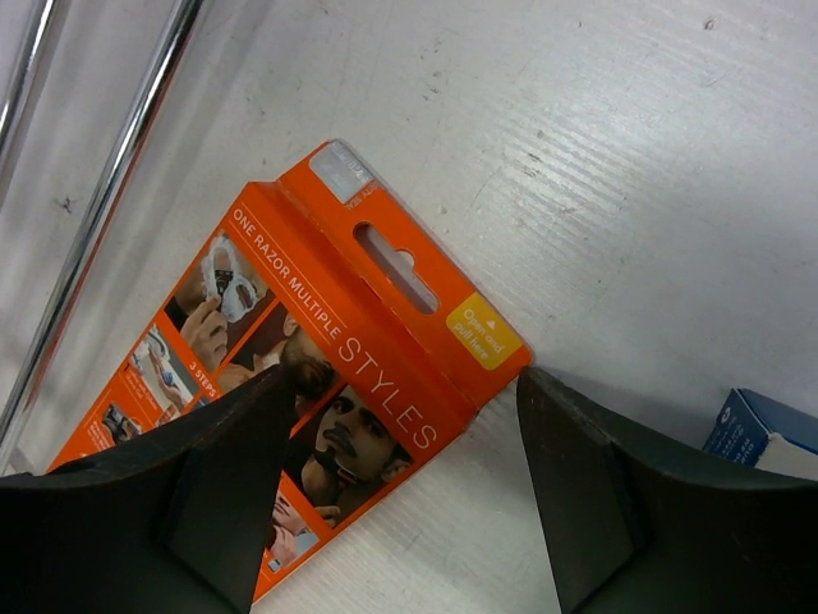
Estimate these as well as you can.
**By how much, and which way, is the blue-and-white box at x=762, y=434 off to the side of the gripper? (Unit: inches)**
Should be 3.0 inches to the right.

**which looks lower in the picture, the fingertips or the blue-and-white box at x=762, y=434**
The blue-and-white box at x=762, y=434 is lower in the picture.

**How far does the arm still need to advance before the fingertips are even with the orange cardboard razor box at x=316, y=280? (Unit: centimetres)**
2.4 centimetres more.

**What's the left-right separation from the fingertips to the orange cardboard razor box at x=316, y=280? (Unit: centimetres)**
Roughly 2.5 centimetres to the left for the orange cardboard razor box at x=316, y=280.

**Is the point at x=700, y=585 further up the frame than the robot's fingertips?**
No.

